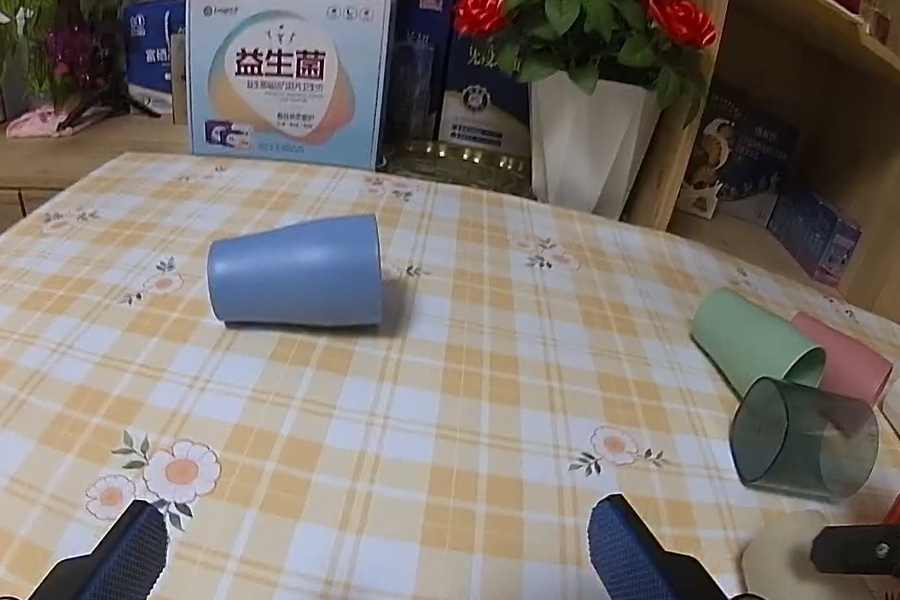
> In terms of the image's left and right, which way does the green cup at pixel (750, 343) go to reach the box at pixel (285, 70)?
left
> Tell me whether the white flower pot at pixel (589, 143) is left or right of the blue cup at pixel (309, 274) in the image.
right
> Quick one: is the green cup at pixel (750, 343) farther from the lens than the white flower pot at pixel (589, 143), or closer?
closer
> Answer up or down. In the frame, which way is the green cup at pixel (750, 343) from the box at pixel (285, 70)?
down
> The white flower pot at pixel (589, 143) stays where it is. Does the blue cup at pixel (309, 274) need to move up or down in the image to get there?
up
> Is the blue cup at pixel (309, 274) less than 5 inches wide from edge to edge?
yes
> To get the box at pixel (285, 70) over to the blue cup at pixel (309, 274), would it have to move closer to the camera or farther from the camera?
closer
